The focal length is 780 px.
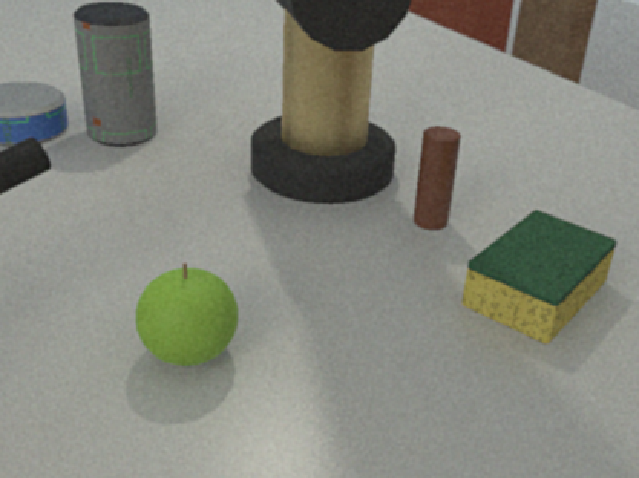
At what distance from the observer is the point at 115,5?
2.417 feet

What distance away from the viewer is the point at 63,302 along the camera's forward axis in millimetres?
546

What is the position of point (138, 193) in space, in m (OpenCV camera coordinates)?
(-0.154, -0.039, 0.683)

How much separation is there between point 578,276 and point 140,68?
1.433 feet

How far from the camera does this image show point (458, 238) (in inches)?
25.29

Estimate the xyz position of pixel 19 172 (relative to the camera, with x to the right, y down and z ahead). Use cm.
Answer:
(-17.1, -3.8, 46.2)

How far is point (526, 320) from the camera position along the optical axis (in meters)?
0.525

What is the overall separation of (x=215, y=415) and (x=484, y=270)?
8.11 inches

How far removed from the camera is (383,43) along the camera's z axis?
1.094 metres

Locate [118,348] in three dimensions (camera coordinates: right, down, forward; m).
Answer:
(-0.126, 0.069, 0.506)

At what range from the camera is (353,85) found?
65.8 cm

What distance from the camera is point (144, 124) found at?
29.90 inches

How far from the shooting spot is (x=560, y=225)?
0.589m

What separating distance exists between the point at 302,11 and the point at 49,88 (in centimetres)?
31.6

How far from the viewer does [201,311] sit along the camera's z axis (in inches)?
18.24
